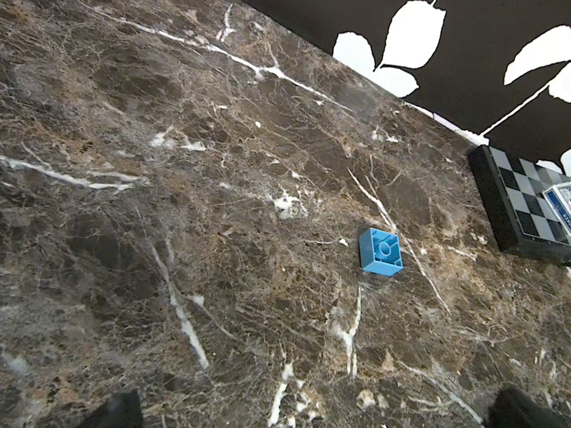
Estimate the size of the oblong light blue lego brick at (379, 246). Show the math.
True size: about 3.9 cm
Edge pixels: (378, 230), (382, 274)
Size in pixels = sqrt((382 - 378)^2 + (274 - 230)^2) = 44 px
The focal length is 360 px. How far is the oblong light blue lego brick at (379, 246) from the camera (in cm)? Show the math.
Distance from the camera = focal length * true size / size in pixels = 360 * 3.9 / 44 = 31.9 cm
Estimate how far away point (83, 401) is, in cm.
19.8
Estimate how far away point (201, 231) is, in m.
0.277
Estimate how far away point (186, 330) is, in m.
0.239
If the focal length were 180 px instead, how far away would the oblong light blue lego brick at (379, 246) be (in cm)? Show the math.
Distance from the camera = focal length * true size / size in pixels = 180 * 3.9 / 44 = 16.0 cm
